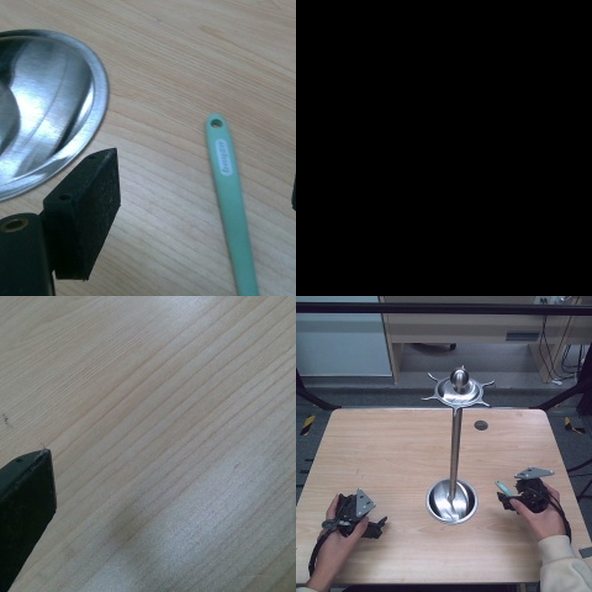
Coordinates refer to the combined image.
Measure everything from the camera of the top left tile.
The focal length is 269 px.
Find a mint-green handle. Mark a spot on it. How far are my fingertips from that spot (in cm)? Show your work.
Where the fingertips would meet: pixel (205, 163), depth ≈ 11.2 cm
Mint-green handle: pixel (230, 196), depth ≈ 14.9 cm
Forward = object depth − fingertip depth = 14.9 − 11.2 = 3.7 cm
Right of the fingertips ≈ 1.6 cm
Down from the fingertips ≈ 2.1 cm
Total distance = √(forward² + right² + down²) = √(3.7² + 1.6² + 2.1²) = 4.5 cm
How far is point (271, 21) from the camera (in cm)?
22.8
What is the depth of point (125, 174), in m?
0.162
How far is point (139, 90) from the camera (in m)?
0.192
